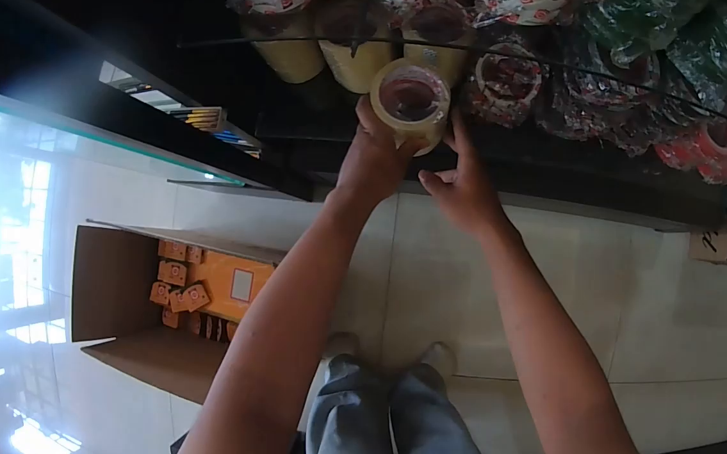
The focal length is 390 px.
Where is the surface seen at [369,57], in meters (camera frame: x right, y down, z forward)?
(0.005, -0.232, 0.505)

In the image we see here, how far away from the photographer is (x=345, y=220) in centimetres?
41.6

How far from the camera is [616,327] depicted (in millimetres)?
1075

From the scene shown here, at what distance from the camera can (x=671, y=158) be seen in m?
0.503

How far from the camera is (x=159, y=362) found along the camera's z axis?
835 millimetres

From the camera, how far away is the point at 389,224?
46.66 inches

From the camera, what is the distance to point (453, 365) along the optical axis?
1.134 m

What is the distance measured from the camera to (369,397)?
98.3cm

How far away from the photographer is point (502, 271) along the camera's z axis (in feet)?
1.310

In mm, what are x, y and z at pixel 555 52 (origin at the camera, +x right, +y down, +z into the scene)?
(256, -245, 454)

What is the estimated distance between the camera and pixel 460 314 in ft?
3.776

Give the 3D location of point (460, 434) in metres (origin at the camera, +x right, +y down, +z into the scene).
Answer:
(0.207, 0.455, 0.756)

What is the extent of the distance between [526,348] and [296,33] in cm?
47.6

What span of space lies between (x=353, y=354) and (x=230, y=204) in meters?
0.654
